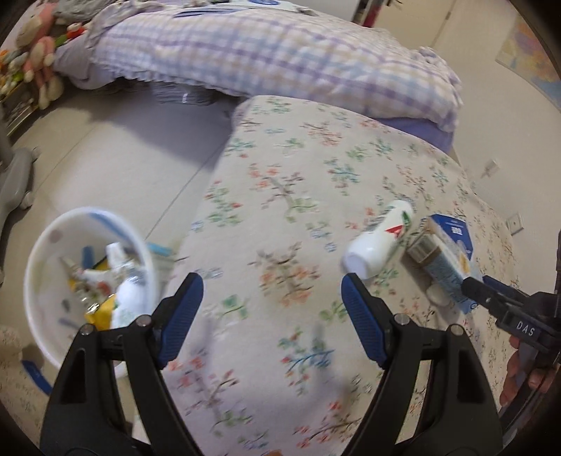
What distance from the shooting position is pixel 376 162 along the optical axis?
0.880ft

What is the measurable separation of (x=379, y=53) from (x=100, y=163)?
853mm

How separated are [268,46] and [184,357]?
19.87 inches

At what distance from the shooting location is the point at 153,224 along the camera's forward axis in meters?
0.498

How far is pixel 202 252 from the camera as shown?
176 mm

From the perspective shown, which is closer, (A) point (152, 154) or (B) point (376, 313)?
(B) point (376, 313)

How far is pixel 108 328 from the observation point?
18.3 cm

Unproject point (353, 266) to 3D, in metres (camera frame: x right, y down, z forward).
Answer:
(0.071, 0.040, 0.175)

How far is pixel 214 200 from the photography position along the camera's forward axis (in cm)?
20.2

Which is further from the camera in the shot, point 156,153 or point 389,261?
point 156,153

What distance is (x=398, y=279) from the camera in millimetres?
192

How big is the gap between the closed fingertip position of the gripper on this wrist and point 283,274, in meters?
0.046

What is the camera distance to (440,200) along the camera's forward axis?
26.8 cm

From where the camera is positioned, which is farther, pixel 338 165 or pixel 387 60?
pixel 387 60

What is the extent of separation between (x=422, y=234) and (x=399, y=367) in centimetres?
17.6

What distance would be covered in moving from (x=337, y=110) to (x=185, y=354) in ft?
1.182

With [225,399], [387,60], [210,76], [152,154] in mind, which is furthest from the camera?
[152,154]

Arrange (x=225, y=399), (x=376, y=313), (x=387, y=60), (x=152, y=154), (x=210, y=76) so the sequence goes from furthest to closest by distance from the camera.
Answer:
(x=152, y=154)
(x=210, y=76)
(x=387, y=60)
(x=225, y=399)
(x=376, y=313)

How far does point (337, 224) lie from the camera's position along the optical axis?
0.208 meters

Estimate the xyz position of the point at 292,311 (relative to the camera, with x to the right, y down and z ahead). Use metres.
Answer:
(0.016, 0.072, 0.161)

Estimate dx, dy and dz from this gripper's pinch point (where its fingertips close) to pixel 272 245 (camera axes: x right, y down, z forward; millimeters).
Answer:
(1, -14, 56)

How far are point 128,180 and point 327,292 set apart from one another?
2.075 ft

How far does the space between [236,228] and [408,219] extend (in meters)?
0.169

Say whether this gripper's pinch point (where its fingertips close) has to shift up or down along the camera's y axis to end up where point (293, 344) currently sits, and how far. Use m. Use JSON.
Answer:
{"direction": "down", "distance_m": 0.062}

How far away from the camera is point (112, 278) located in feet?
0.632

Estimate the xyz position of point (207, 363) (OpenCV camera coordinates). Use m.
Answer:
(-0.048, 0.107, 0.131)

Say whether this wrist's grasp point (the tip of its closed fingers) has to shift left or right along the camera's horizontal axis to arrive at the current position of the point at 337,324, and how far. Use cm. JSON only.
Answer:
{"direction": "right", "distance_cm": 5.5}
